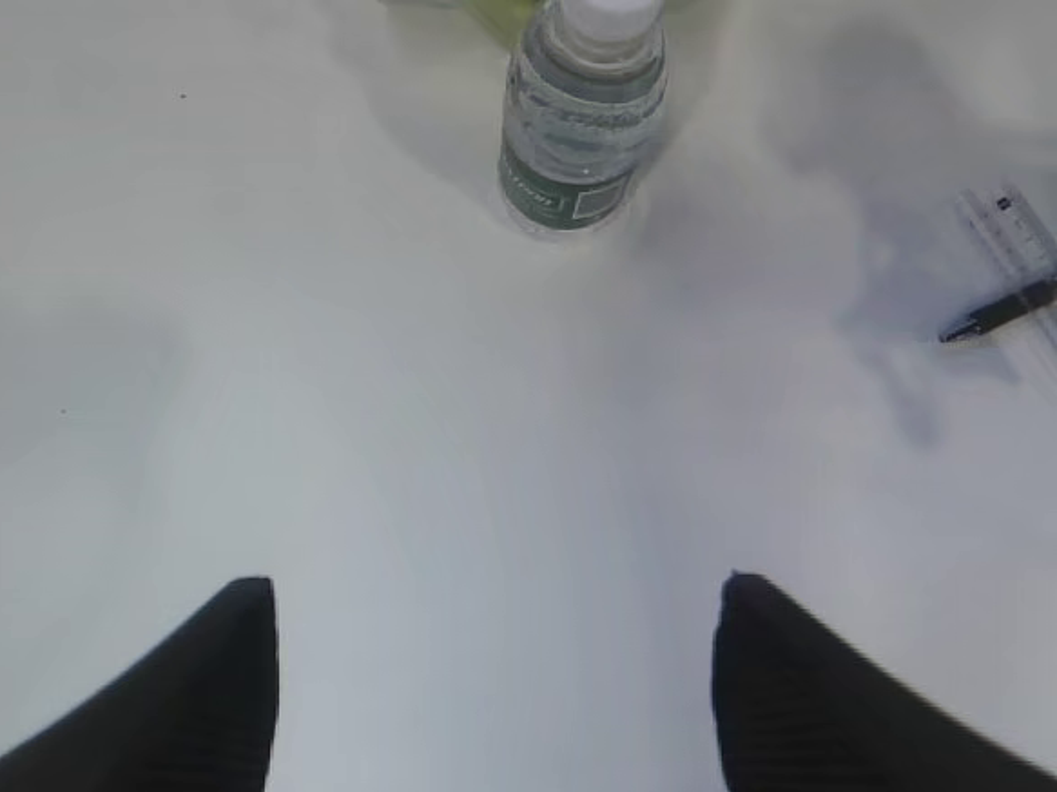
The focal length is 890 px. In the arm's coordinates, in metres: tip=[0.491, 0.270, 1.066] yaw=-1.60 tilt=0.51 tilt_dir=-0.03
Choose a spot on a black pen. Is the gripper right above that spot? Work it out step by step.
Black pen: at (1014, 307)
Going straight down, the gripper lands at: (482, 568)
Gap right in the image ≈ 0.248 m
Gap up in the image ≈ 0.124 m
Image right, in the arm's axes = (cos(yaw), sin(yaw)) = (cos(-1.60), sin(-1.60)) = (-0.029, -1.000)
Image up, in the arm's axes = (-sin(yaw), cos(yaw)) = (1.000, -0.029)
Move = gap right * image right + gap up * image up = 0.248 * (-0.029, -1.000) + 0.124 * (1.000, -0.029) = (0.117, -0.252) m
New position = tip + move = (0.491, 0.270) + (0.117, -0.252) = (0.608, 0.018) m
Length of the move = sqrt(0.117^2 + (-0.252)^2) = 0.278 m
Lined up (within 0.02 m)? 0.278 >= 0.02, so no
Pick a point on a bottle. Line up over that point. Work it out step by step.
Bottle: at (588, 67)
Going straight down, the gripper lands at: (482, 568)
Gap right in the image ≈ 0.032 m
Gap up in the image ≈ 0.166 m
Image right, in the arm's axes = (cos(yaw), sin(yaw)) = (cos(-1.60), sin(-1.60)) = (-0.029, -1.000)
Image up, in the arm's axes = (-sin(yaw), cos(yaw)) = (1.000, -0.029)
Move = gap right * image right + gap up * image up = 0.032 * (-0.029, -1.000) + 0.166 * (1.000, -0.029) = (0.165, -0.037) m
New position = tip + move = (0.491, 0.270) + (0.165, -0.037) = (0.656, 0.233) m
Length of the move = sqrt(0.165^2 + (-0.037)^2) = 0.169 m
Lined up already (within 0.02 m)? 0.169 >= 0.02, so no
